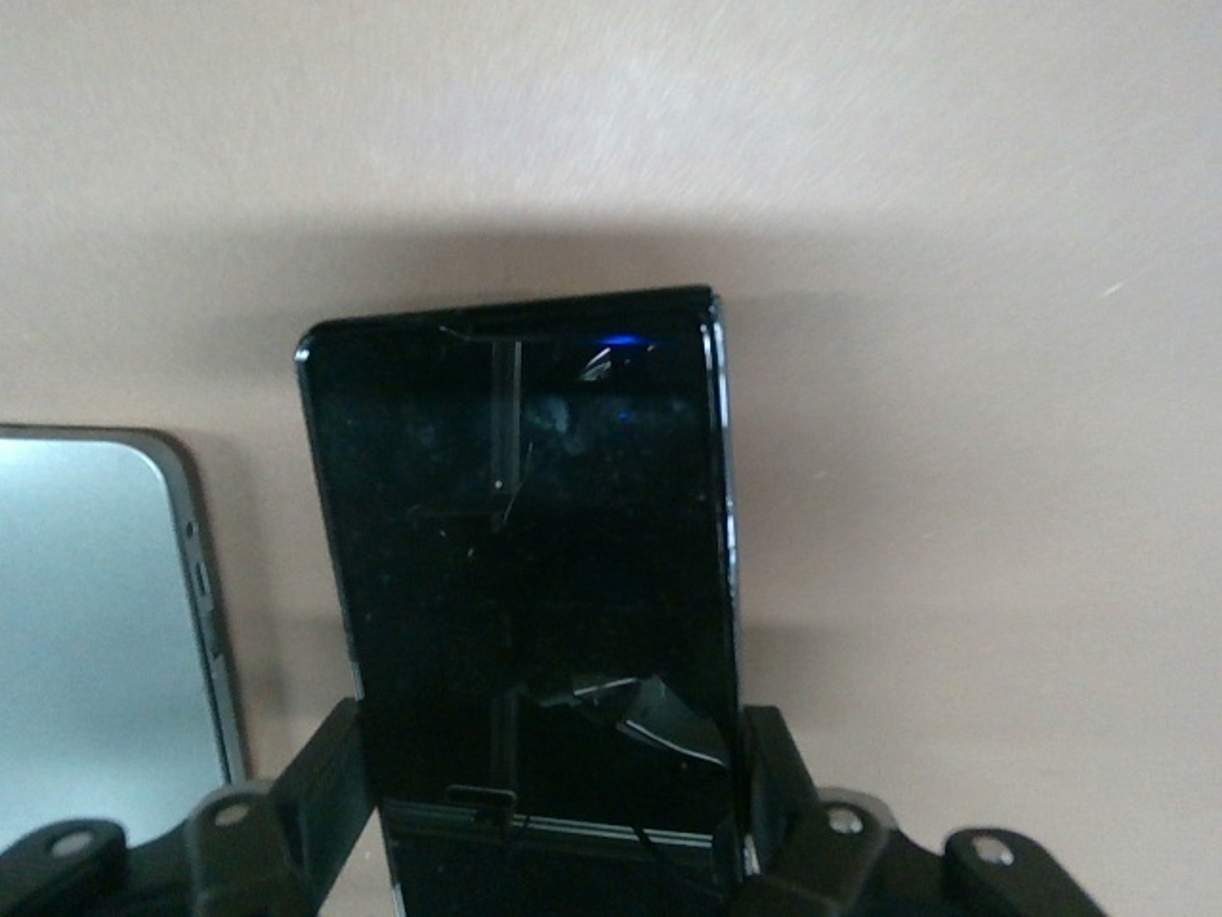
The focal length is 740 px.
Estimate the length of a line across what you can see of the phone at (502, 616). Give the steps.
True span ≈ 6.7 cm
Endpoints: (351, 630), (733, 597)
Span in the image = √((733 - 351)² + (630 - 597)²) = 383 px
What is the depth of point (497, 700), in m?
0.13
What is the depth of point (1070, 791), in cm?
18.6
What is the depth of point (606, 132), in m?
0.14
